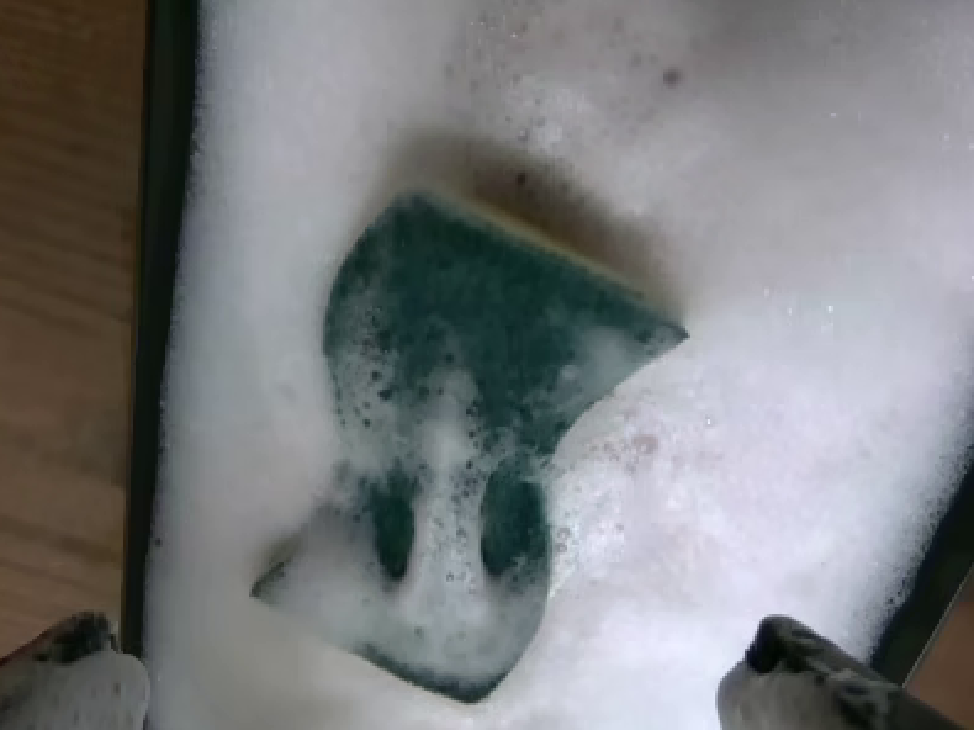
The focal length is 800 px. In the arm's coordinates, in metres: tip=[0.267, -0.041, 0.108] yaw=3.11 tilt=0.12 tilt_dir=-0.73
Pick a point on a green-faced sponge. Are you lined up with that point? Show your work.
Green-faced sponge: pixel (464, 464)
Going straight down, the gripper lands at: (467, 377)
Gap right in the picture: about 0.000 m
Gap up in the picture: about -0.022 m
Picture right, in the arm's axes = (cos(yaw), sin(yaw)) = (cos(3.11), sin(3.11)) = (-1.000, 0.032)
Picture up, in the arm's axes = (-sin(yaw), cos(yaw)) = (-0.032, -1.000)
Move = gap right * picture right + gap up * picture up = 0.000 * (-1.000, 0.032) + (-0.022) * (-0.032, -1.000) = (0.001, 0.022) m
New position = tip + move = (0.267, -0.041) + (0.001, 0.022) = (0.268, -0.019) m
Length of the move = sqrt(0.001^2 + 0.022^2) = 0.022 m
Lined up (within 0.02 m)? 0.022 >= 0.02, so no
